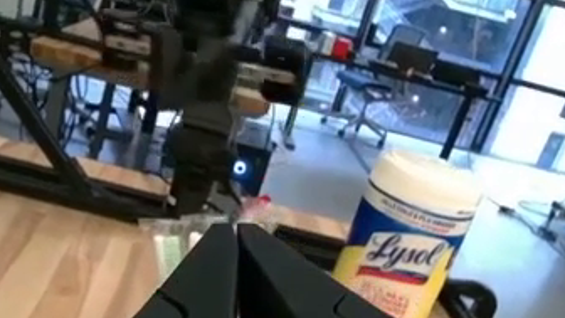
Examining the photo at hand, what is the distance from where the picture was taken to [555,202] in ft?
14.126

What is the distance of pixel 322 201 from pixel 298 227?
2504 mm

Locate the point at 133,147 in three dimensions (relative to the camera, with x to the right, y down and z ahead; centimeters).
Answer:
(-80.2, -6.4, 287.0)

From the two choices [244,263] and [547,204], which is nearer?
[244,263]

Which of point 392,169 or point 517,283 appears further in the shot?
point 517,283

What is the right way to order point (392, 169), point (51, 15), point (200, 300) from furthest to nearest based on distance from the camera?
point (51, 15) → point (392, 169) → point (200, 300)

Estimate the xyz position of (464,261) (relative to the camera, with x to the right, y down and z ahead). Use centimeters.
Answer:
(95.7, 55.0, 313.1)

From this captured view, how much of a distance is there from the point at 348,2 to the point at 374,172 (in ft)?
14.282

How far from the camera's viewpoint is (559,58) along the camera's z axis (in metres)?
4.927

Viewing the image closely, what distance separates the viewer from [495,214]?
13.248 ft

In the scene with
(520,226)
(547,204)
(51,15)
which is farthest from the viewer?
(547,204)

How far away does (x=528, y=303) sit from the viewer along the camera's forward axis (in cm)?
289.4

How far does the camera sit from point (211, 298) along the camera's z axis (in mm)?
73

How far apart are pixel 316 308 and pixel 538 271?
11.833ft

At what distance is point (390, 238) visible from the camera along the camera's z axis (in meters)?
0.553

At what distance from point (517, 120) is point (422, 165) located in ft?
15.815

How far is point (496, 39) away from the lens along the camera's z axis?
4861 millimetres

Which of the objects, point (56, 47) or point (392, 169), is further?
point (56, 47)

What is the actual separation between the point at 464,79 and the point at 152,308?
4.848m

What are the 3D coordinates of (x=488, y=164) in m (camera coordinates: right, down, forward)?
(1.730, 0.043, 5.037)

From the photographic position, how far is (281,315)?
7.4 centimetres

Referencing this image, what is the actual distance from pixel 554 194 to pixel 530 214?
0.710m

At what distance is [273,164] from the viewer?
11.902ft
